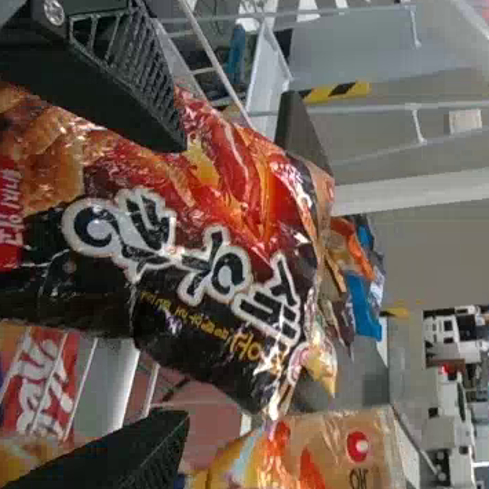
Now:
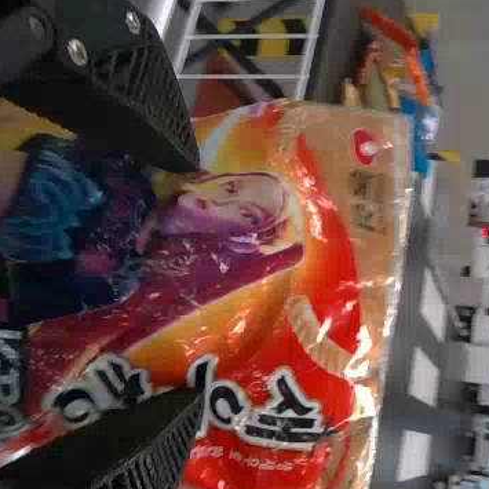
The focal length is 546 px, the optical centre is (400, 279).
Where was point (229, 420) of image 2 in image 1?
out of view
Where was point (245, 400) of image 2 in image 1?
out of view
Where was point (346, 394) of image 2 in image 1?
out of view
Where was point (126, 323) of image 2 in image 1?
out of view
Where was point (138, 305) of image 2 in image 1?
out of view
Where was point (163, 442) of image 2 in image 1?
on the gripper
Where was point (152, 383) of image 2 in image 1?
out of view
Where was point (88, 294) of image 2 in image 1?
out of view
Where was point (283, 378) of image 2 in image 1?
out of view
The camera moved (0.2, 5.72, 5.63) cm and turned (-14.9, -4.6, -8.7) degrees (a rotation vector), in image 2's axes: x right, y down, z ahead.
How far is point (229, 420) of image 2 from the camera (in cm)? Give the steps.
Same point in image 1: out of view, so can't triangulate
Depth ≈ 16.4 cm
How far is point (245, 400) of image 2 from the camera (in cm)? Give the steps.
Same point in image 1: out of view, so can't triangulate
Depth ≈ 16.3 cm
